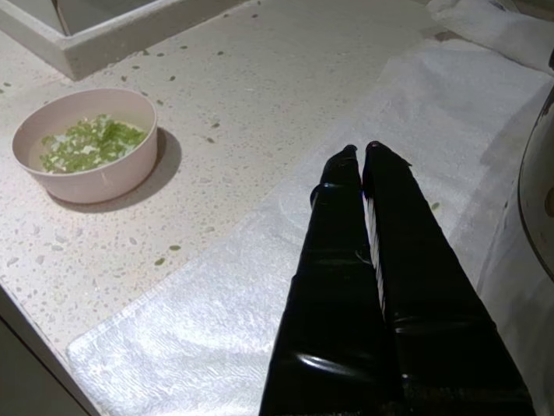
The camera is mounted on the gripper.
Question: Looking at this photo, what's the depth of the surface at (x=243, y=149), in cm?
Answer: 48.6 cm.

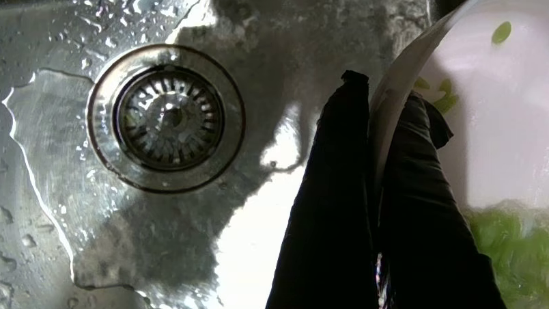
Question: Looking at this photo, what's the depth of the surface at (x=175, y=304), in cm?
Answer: 39.1 cm.

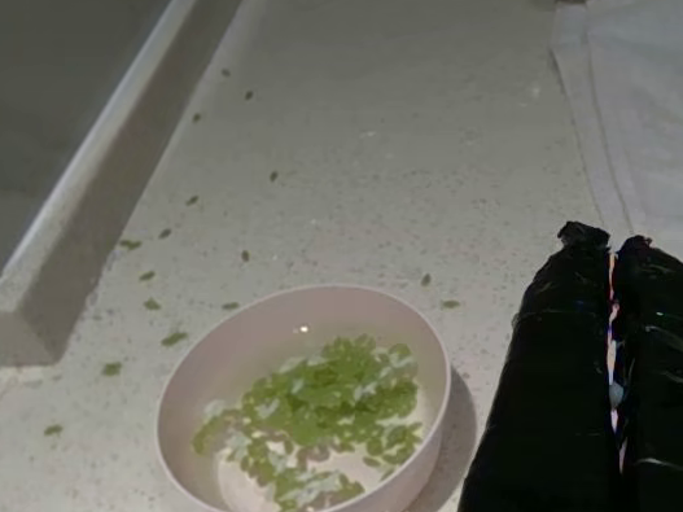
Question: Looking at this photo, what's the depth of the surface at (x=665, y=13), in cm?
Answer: 57.2 cm.

